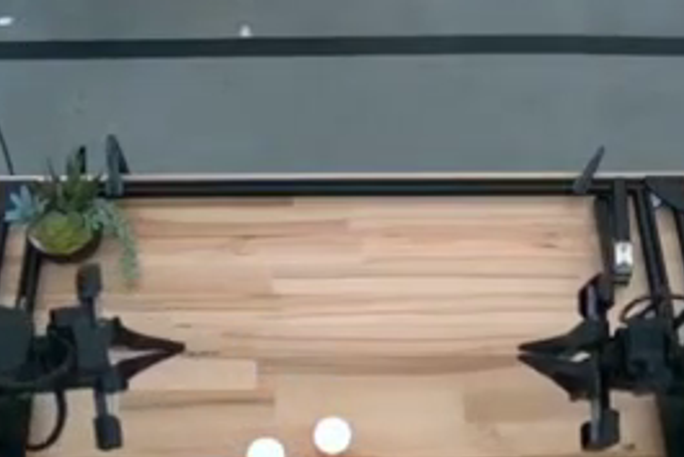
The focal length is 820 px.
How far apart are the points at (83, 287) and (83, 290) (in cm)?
0.2
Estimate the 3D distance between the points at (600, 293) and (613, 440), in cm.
15.3
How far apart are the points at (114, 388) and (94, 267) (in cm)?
11.9
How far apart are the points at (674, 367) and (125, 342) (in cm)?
55.4
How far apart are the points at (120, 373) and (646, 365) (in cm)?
50.4
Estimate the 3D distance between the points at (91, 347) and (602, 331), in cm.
50.7
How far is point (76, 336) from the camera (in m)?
0.729
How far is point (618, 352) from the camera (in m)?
0.835
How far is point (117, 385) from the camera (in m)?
0.796
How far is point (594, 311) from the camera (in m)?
0.875
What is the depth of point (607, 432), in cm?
80.3
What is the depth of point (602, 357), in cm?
84.5
